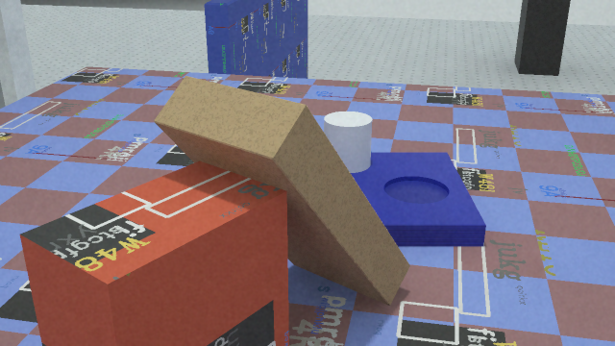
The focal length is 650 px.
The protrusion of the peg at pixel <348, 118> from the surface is 0.04 m.
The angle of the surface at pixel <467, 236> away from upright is 0 deg.
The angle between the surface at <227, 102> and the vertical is 51 deg.
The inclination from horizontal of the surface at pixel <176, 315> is 90 deg.
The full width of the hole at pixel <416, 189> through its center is 0.05 m.
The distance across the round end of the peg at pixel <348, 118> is 0.04 m.
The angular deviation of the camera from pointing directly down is 66 deg.
